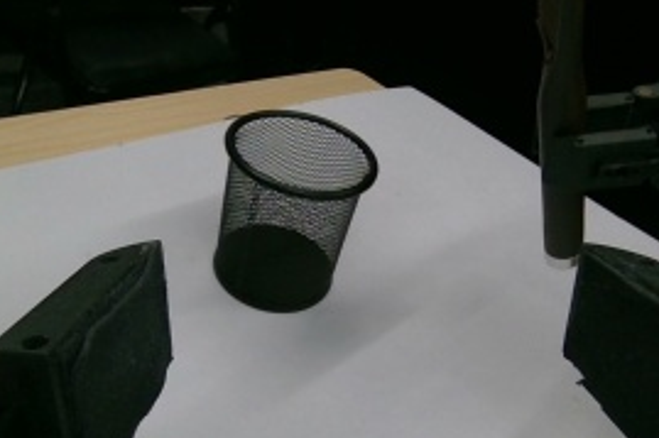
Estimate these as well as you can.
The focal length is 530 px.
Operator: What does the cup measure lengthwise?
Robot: approximately 12.7cm
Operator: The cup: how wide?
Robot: approximately 7.5cm
